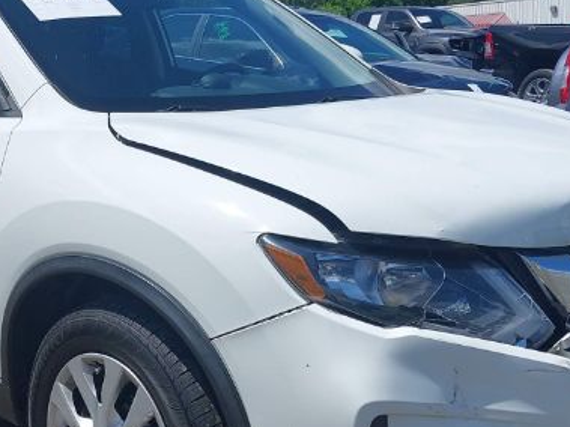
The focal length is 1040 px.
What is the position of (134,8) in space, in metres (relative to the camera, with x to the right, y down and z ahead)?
(-0.54, -0.74, 3.70)

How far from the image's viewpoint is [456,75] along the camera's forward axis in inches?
363

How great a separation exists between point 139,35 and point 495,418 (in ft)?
6.20

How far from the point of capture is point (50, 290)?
9.59 feet

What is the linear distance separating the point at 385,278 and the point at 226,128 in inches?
29.3

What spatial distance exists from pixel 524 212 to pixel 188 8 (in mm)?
1882

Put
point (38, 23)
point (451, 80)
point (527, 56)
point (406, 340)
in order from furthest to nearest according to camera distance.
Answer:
point (527, 56)
point (451, 80)
point (38, 23)
point (406, 340)

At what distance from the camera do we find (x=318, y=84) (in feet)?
12.3

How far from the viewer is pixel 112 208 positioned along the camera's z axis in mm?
2689

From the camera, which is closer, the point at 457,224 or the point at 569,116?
the point at 457,224

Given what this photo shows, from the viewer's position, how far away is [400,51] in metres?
10.0

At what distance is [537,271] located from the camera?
8.19 ft

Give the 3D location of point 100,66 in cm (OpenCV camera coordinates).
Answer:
(-59, -47, 328)

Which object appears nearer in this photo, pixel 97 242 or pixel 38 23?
pixel 97 242

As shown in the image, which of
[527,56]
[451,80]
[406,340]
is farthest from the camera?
[527,56]

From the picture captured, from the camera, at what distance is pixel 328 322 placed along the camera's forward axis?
2344 mm

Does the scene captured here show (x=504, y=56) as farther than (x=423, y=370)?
Yes

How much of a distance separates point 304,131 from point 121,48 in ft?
2.76

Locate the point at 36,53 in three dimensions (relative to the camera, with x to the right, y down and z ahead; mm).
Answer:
(-774, -502, 3186)

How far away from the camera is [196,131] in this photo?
2832 millimetres

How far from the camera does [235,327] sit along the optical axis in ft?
8.00

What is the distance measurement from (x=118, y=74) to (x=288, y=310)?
125 cm

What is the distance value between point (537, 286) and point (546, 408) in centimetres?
28
